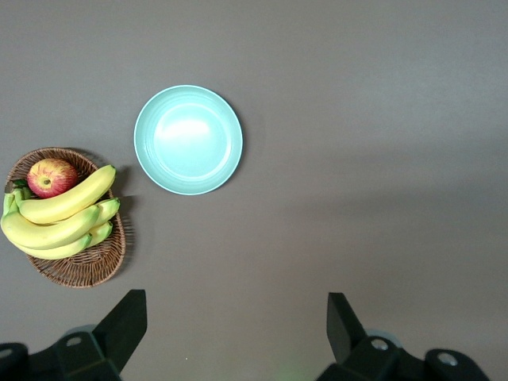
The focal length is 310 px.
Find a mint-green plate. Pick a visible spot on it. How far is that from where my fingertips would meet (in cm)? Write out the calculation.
Where the fingertips would meet: pixel (237, 310), depth ≈ 16.4 cm
Mint-green plate: pixel (188, 140), depth ≈ 57.7 cm
Ahead = object depth - fingertip depth = 57.7 - 16.4 = 41.3 cm
Right of the fingertips ≈ -11.7 cm
Down from the fingertips ≈ -16.3 cm
Total distance = √(ahead² + right² + down²) = √(41.3² + (-11.7)² + (-16.3)²) = 45.9 cm
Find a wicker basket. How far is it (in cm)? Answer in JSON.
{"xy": [82, 266], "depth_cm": 62.1}
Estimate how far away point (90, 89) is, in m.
0.566
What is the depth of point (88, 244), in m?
0.557
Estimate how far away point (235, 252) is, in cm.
62.3
